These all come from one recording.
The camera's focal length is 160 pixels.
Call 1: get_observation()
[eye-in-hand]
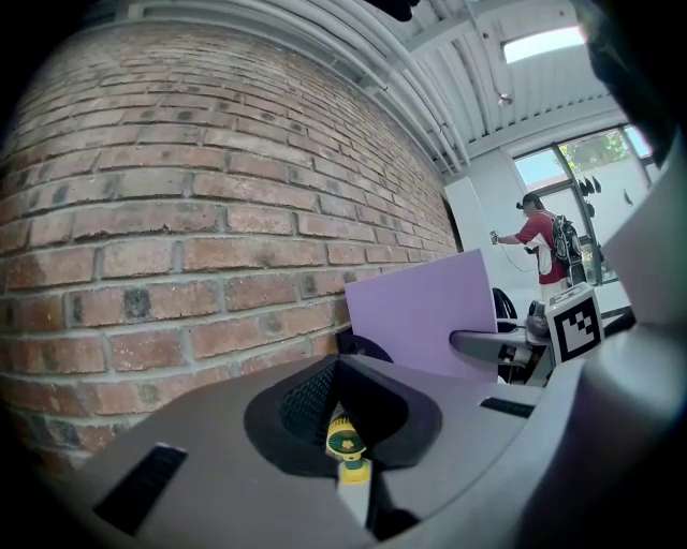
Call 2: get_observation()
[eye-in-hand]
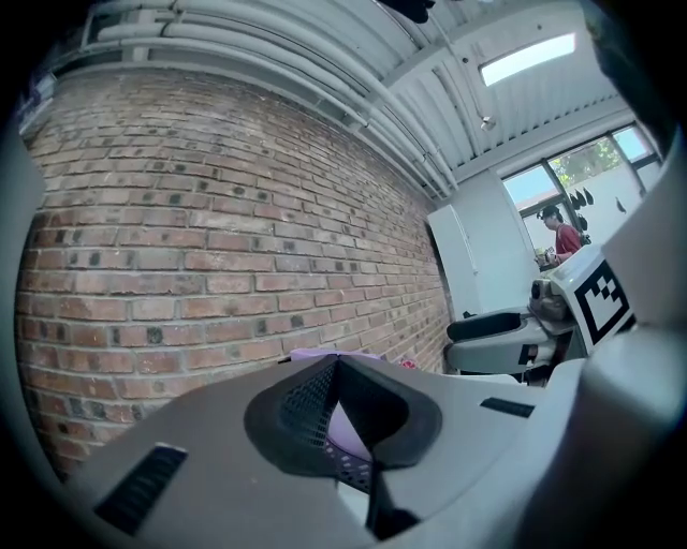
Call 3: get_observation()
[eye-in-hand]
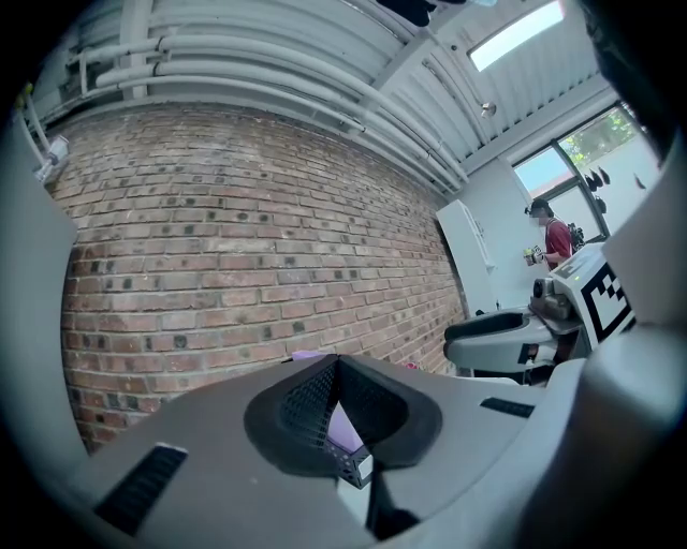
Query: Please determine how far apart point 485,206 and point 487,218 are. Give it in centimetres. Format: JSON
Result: {"answer_cm": 18.7}
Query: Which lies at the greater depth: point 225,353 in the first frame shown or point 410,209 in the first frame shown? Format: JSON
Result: {"answer": "point 410,209 in the first frame shown"}
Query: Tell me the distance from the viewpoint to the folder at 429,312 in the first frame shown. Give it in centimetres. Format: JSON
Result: {"answer_cm": 21.2}
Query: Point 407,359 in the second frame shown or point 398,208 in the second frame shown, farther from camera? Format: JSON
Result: {"answer": "point 398,208 in the second frame shown"}
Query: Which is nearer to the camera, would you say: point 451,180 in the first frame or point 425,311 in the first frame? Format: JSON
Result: {"answer": "point 425,311 in the first frame"}
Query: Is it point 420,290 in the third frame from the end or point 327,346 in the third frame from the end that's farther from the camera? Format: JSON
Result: {"answer": "point 327,346 in the third frame from the end"}
